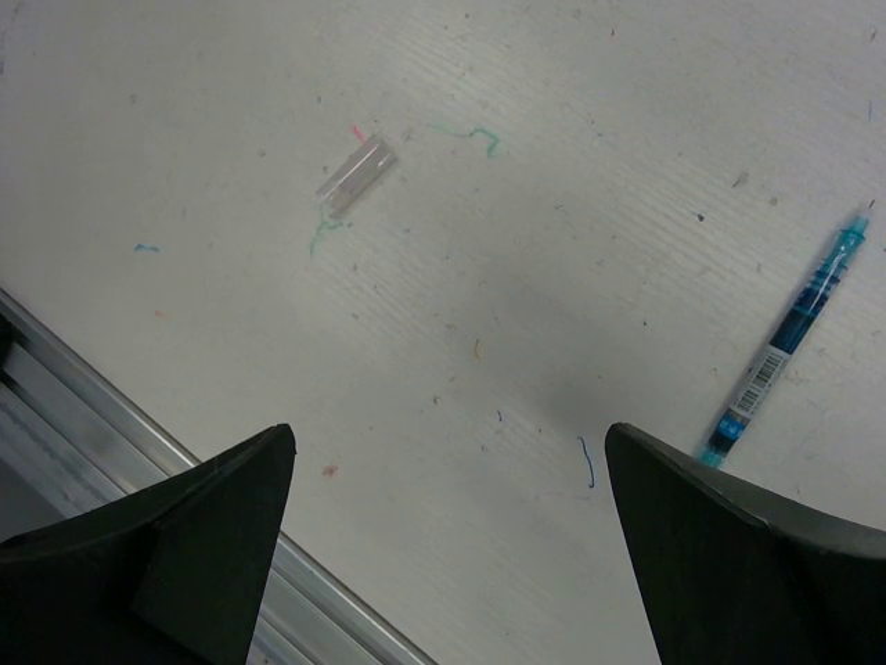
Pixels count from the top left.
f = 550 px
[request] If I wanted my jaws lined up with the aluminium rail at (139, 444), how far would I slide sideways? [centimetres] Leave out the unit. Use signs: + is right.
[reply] -18.1
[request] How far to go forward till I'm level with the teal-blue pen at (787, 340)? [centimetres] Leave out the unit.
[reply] 5.3
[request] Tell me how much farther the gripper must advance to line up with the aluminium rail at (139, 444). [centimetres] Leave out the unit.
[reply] 7.2
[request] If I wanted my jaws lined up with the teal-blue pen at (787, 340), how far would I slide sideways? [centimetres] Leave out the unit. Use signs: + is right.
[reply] +13.1
